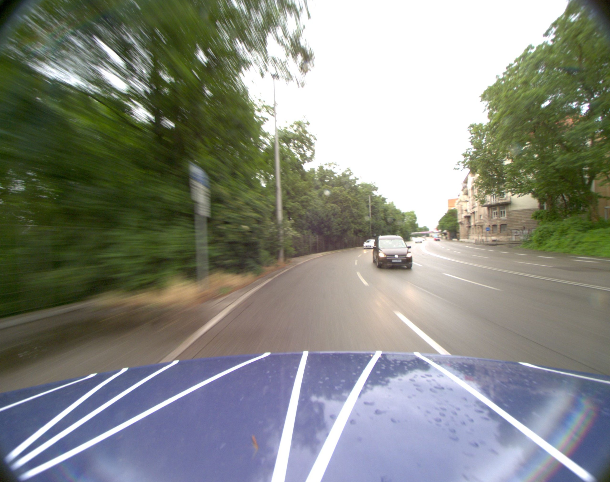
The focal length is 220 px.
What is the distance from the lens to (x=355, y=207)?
43289mm

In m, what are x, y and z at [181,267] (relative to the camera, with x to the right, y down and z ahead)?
(-4.01, 0.86, 7.01)

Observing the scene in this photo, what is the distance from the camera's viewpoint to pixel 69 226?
7.56 meters

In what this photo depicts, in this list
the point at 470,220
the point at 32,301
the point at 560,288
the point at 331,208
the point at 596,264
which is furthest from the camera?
the point at 470,220

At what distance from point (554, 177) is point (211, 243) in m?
28.8

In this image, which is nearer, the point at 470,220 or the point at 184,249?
the point at 184,249

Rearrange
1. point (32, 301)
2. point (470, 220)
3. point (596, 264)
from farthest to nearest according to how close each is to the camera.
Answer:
point (470, 220), point (596, 264), point (32, 301)

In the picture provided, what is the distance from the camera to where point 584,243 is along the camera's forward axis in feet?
59.3

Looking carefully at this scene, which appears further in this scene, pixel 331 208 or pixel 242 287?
pixel 331 208

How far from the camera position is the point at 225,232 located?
731cm

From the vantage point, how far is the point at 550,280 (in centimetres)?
829

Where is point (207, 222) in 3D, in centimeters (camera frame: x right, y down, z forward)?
(-348, -65, 774)

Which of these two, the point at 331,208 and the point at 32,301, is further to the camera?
the point at 331,208

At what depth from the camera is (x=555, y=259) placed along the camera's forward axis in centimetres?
1537

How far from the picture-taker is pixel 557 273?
9.72 meters

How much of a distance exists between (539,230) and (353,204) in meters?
24.1

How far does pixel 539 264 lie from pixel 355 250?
18.9m

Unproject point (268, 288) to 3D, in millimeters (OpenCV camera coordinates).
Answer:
(-1332, 1711, 7808)

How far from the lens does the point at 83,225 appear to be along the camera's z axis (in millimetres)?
7729

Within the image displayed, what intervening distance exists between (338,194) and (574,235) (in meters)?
26.0

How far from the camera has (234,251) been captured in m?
7.41

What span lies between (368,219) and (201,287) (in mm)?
40242

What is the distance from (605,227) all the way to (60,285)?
37402 millimetres
